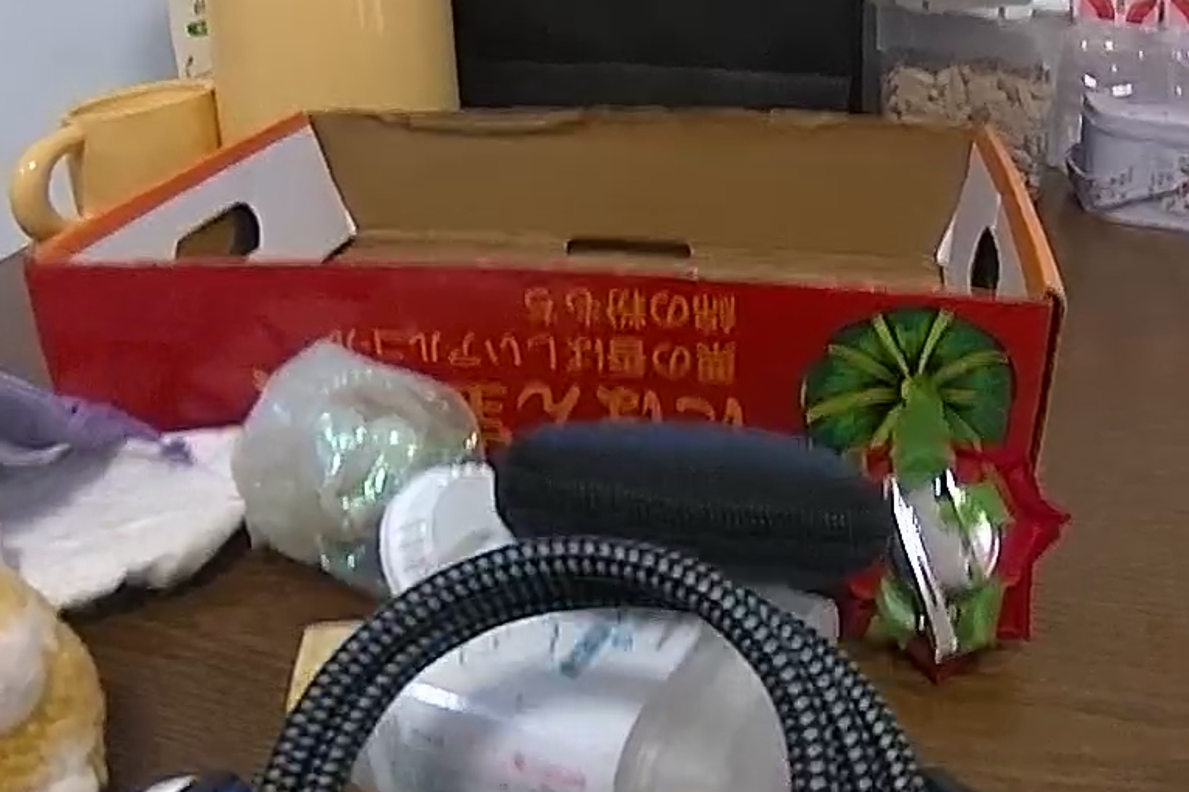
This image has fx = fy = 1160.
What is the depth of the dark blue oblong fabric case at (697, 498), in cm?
20.5
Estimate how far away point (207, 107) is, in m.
0.608
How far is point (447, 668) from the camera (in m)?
0.209
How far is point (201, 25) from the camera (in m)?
0.655
